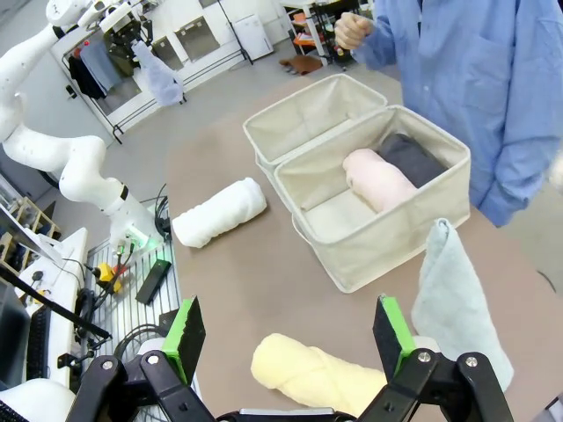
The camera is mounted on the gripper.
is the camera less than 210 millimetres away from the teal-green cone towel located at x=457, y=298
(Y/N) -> N
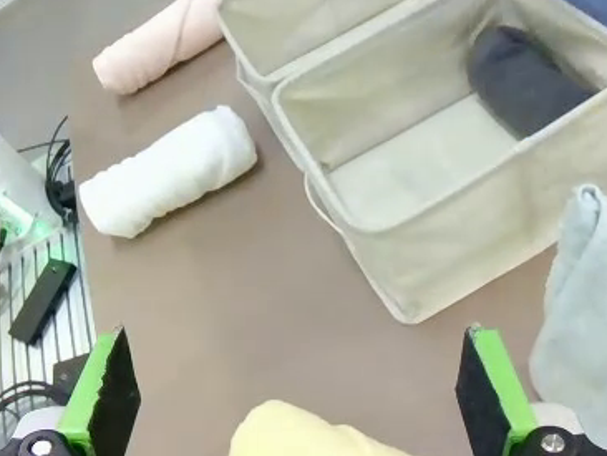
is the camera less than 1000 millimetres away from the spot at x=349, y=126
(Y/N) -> Y
